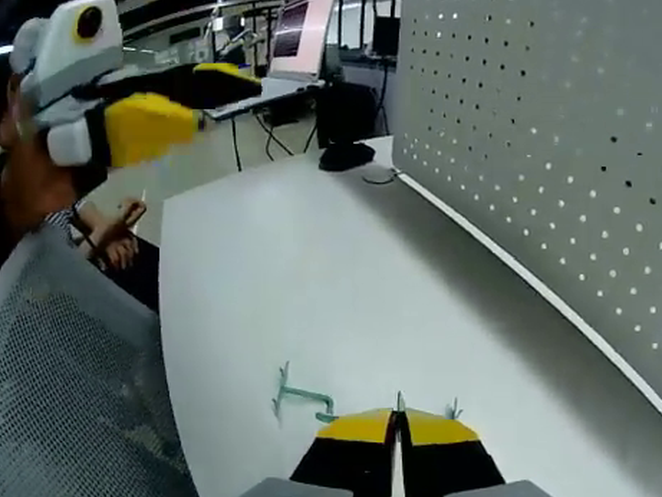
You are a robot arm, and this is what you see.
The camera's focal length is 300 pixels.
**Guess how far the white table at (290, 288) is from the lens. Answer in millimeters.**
~305 millimeters

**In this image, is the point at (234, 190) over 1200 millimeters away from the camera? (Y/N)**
N

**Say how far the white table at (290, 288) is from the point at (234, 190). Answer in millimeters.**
~258 millimeters

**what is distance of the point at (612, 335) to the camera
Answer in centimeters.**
~17.9 centimeters

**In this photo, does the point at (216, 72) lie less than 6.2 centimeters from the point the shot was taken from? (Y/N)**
N

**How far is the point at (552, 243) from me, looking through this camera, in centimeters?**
~23.4 centimeters

